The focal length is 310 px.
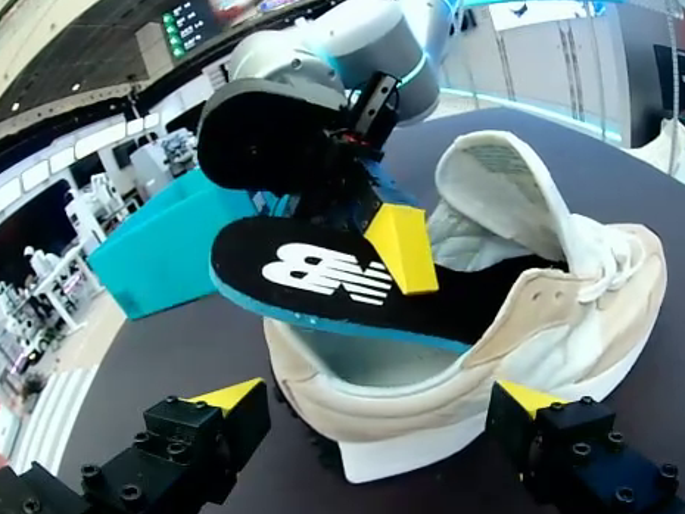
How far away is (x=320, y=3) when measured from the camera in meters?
5.006

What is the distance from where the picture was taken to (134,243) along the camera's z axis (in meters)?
0.374

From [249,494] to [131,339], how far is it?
37.0cm

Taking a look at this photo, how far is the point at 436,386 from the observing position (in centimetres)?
11.2

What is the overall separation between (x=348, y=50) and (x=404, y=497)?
331 mm

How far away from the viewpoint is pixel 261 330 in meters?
0.319

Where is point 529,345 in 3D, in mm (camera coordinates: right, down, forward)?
(79, 38, 111)

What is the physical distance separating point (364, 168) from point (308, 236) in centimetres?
5.2

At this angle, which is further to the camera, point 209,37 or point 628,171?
point 209,37

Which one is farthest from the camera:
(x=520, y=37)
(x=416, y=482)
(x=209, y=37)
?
(x=209, y=37)

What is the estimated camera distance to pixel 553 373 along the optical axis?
0.388 ft

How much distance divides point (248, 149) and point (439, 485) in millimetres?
224

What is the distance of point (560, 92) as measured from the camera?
2.789 m

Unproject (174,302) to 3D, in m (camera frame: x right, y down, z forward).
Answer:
(-0.264, 0.068, 0.434)

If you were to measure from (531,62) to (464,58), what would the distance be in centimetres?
196.1

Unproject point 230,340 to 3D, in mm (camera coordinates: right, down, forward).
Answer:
(-126, 91, 322)

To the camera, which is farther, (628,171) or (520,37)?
(520,37)

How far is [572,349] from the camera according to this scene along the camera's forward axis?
11.8cm

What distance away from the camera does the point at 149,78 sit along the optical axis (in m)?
5.474

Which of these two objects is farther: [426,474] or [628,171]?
[628,171]

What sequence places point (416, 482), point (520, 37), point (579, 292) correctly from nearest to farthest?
point (579, 292), point (416, 482), point (520, 37)

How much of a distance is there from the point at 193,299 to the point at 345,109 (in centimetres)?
37.4

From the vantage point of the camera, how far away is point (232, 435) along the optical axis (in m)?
0.076
